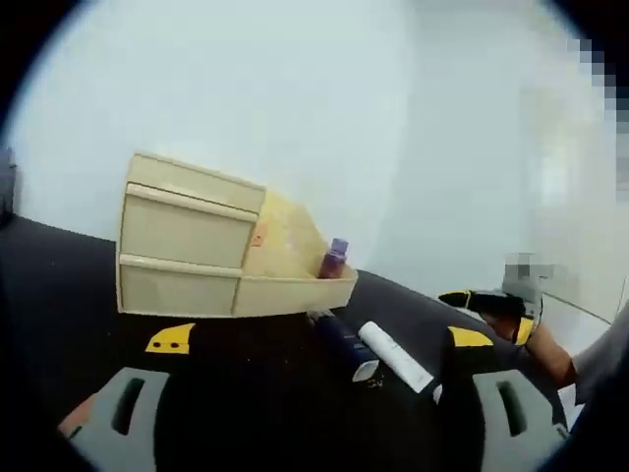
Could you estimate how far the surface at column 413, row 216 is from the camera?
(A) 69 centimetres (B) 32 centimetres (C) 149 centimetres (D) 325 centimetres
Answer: A
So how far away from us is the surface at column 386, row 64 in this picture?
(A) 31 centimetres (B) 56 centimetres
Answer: B
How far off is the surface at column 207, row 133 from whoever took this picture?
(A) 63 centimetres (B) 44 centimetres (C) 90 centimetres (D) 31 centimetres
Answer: D
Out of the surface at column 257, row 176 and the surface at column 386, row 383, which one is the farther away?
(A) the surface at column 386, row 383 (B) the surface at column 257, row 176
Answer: B
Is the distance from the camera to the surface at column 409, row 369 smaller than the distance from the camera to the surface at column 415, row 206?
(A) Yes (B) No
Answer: A
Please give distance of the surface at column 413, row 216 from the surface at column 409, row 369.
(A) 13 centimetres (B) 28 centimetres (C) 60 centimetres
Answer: C
